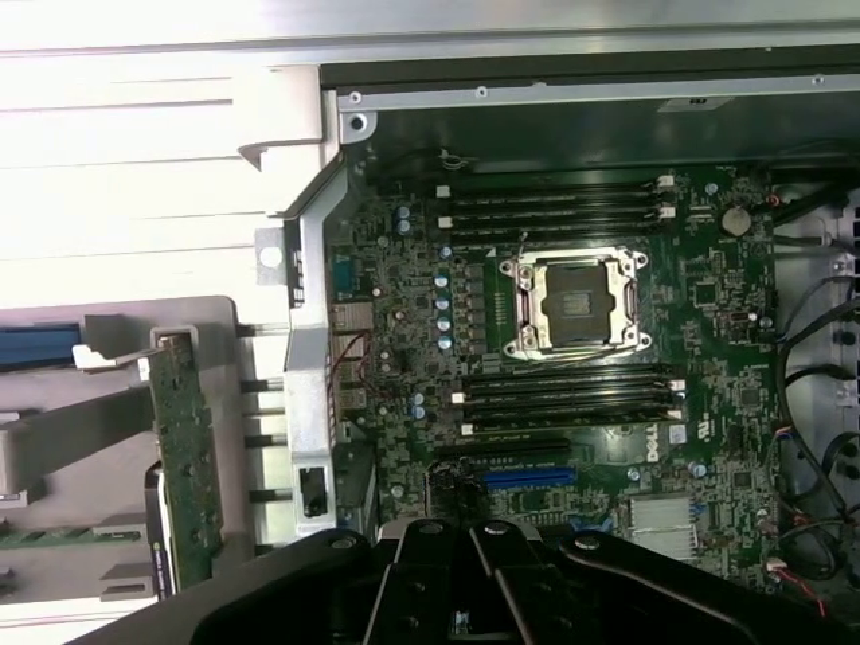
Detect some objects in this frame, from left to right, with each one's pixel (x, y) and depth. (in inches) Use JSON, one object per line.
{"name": "blue plastic part", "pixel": [24, 347], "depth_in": 11.2}
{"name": "green circuit board", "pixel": [77, 535], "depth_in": 13.8}
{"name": "green circuit board", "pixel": [182, 411], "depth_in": 12.5}
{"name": "blue plastic part", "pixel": [343, 272], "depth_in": 13.8}
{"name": "green circuit board", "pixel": [423, 304], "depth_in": 14.1}
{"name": "blue plastic part", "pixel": [540, 477], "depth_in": 14.4}
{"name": "blue plastic part", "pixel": [578, 524], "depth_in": 14.4}
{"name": "black cable", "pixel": [771, 456], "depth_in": 14.6}
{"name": "black cable", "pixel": [828, 460], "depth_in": 14.1}
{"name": "black cable", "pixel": [829, 544], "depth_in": 14.1}
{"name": "black cable", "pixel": [836, 192], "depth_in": 14.8}
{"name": "black cable", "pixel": [837, 372], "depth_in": 15.0}
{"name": "black cable", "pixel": [837, 246], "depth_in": 14.8}
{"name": "black cable", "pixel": [839, 312], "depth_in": 12.7}
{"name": "black cable", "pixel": [844, 148], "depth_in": 13.3}

